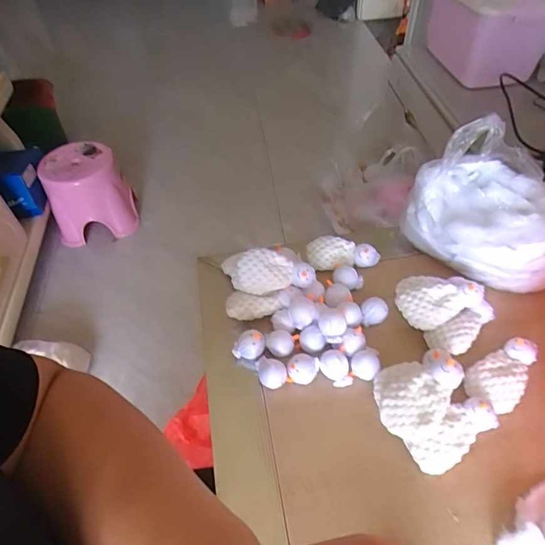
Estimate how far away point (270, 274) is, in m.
0.386
